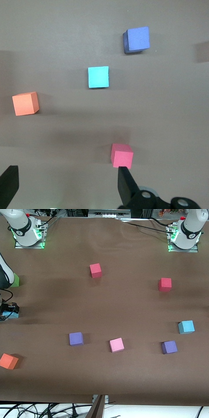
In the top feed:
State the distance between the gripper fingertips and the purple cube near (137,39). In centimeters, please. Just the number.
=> 43.1
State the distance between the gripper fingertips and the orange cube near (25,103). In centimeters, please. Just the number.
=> 39.4
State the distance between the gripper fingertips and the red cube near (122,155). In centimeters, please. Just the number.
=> 41.6
